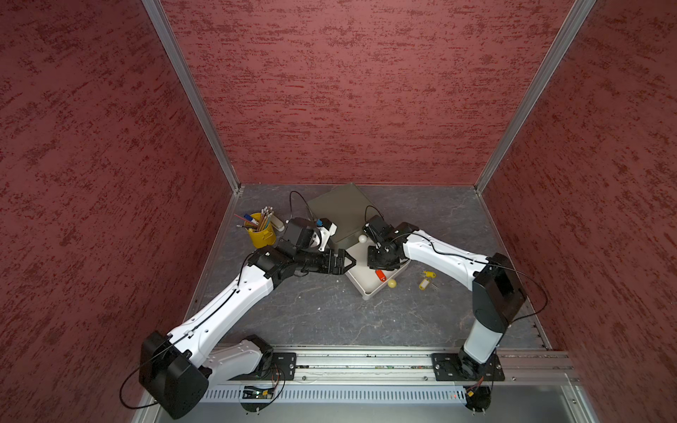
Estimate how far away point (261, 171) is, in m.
1.21
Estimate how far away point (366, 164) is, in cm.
117.5
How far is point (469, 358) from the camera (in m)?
0.65
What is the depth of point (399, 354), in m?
0.79
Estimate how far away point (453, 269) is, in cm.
52.4
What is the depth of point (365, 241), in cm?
82.6
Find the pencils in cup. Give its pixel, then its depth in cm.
(259, 225), 93.7 cm
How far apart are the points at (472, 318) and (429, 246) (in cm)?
46.4
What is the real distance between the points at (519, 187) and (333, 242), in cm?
77.5
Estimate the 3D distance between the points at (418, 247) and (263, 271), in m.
0.34
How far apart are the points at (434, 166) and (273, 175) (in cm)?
75.9
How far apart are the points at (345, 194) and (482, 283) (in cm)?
55.7
